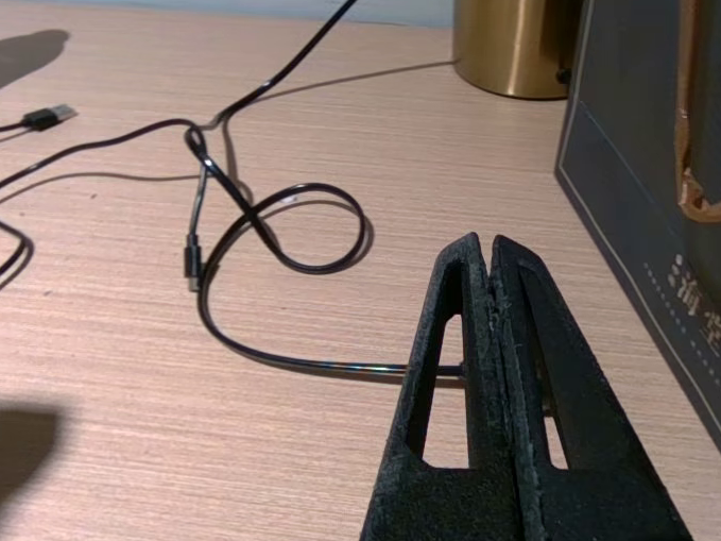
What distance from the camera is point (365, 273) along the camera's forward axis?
1.167 feet

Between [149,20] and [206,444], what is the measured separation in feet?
1.445

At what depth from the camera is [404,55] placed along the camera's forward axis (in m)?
0.542

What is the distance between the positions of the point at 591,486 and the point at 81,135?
45.8 cm

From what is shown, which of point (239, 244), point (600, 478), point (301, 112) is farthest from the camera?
point (301, 112)

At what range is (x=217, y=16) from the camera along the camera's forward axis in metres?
0.604

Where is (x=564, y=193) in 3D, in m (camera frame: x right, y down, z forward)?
(0.122, -0.046, 0.400)

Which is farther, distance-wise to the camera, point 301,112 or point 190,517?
point 301,112

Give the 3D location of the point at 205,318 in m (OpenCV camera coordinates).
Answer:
(-0.072, 0.023, 0.335)

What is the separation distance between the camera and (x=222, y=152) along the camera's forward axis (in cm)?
44.7

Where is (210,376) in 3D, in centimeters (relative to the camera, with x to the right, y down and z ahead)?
(-6.5, 4.7, 30.9)

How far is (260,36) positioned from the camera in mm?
573

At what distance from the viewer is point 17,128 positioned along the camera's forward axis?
0.478 m

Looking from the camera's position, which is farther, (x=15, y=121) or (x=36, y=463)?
(x=15, y=121)

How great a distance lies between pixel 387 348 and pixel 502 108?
0.776 feet

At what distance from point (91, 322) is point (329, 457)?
14.0cm

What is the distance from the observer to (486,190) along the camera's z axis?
15.94 inches

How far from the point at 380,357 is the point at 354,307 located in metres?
0.034

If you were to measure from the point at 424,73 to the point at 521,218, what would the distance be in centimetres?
18.6

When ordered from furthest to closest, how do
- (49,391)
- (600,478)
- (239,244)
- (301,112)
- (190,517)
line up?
(301,112)
(239,244)
(49,391)
(190,517)
(600,478)

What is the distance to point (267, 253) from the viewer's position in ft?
1.217

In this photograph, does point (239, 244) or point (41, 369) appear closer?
point (41, 369)

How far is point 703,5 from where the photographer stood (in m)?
0.233
